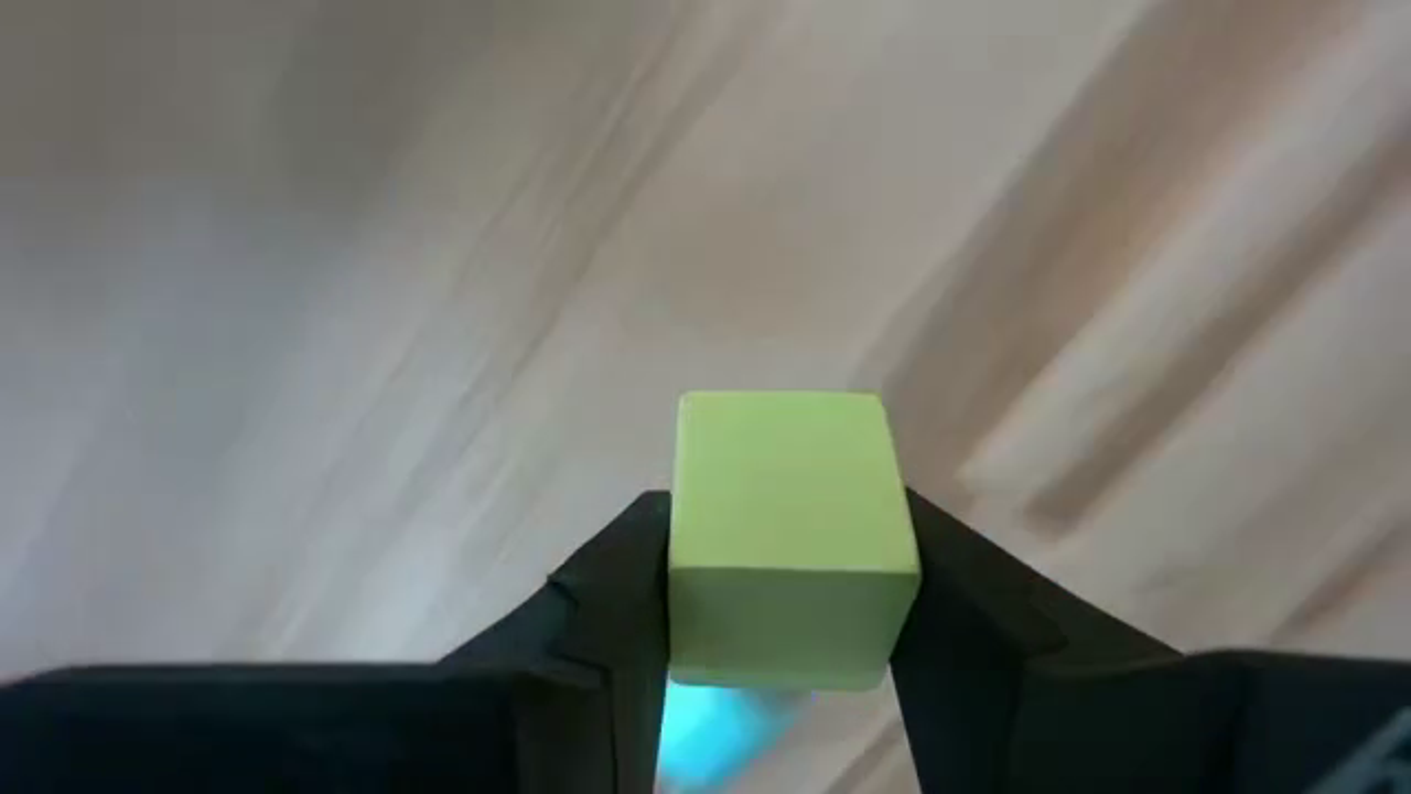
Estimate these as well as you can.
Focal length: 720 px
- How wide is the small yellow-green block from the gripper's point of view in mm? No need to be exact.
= 30
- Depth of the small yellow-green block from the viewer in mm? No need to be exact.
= 88
